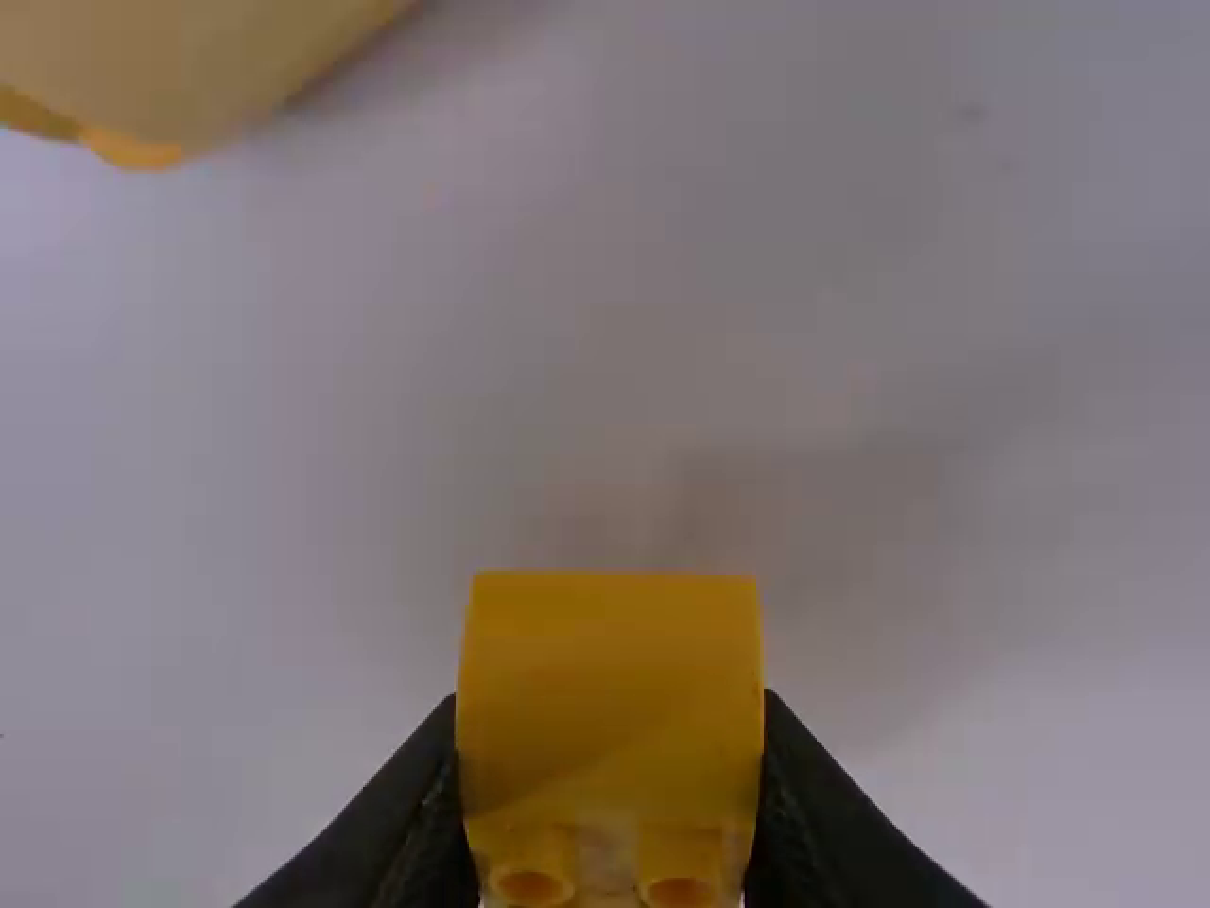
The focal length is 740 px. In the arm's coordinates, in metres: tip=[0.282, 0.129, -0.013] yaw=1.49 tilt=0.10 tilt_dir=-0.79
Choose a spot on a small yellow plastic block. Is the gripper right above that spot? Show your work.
Small yellow plastic block: pixel (611, 661)
Going straight down, the gripper lands at: (612, 734)
Error right in the picture ≈ 0.001 m
Error up in the picture ≈ 0.022 m
Picture right, in the arm's axes = (cos(yaw), sin(yaw)) = (cos(1.49), sin(1.49)) = (0.081, 0.997)
Picture up, in the arm's axes = (-sin(yaw), cos(yaw)) = (-0.997, 0.081)
Move = error right × picture right + error up × picture up = 0.001 × (0.081, 0.997) + 0.022 × (-0.997, 0.081) = (-0.022, 0.003) m
New position = tip + move = (0.282, 0.129) + (-0.022, 0.003) = (0.260, 0.132) m
Length of the move = √((-0.022)² + 0.003²) = 0.022 m
Lined up (within 0.02 m)? 0.022 ≥ 0.02, so no
